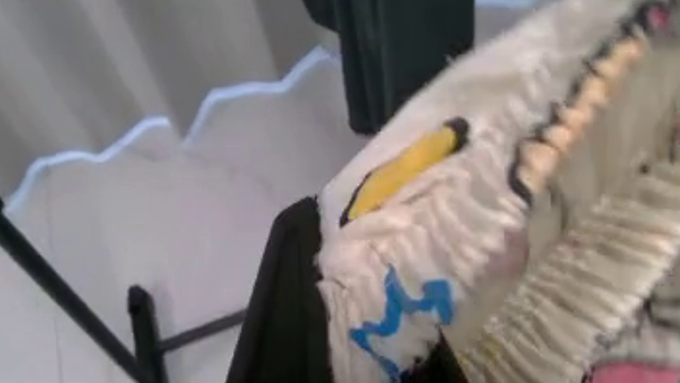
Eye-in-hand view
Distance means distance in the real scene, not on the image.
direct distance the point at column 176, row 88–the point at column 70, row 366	23.1in
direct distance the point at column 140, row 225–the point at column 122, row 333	9.2in
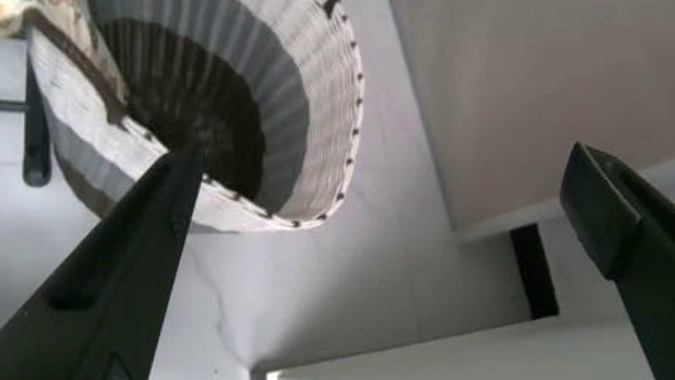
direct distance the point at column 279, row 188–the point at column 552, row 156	25.3in
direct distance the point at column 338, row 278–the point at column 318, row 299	2.7in
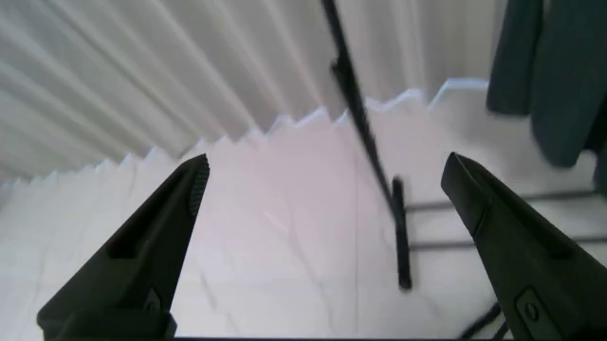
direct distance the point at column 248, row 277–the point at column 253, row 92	31.2in
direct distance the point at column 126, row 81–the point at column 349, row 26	39.2in
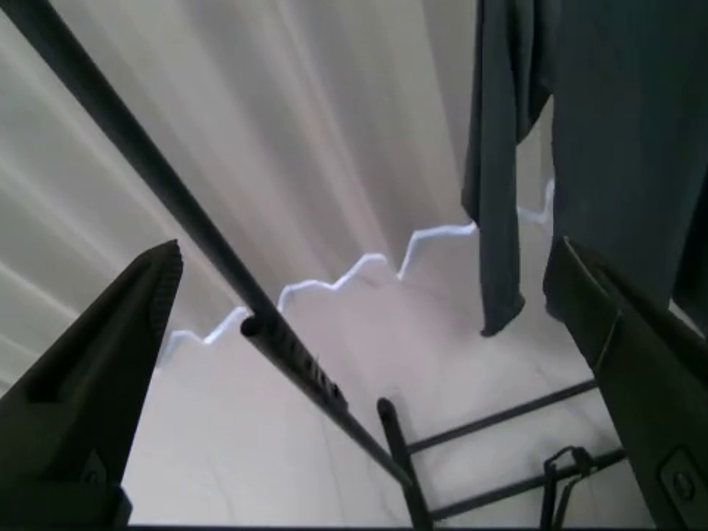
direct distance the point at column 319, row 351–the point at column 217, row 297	12.8in
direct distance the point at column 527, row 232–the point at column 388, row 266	15.1in
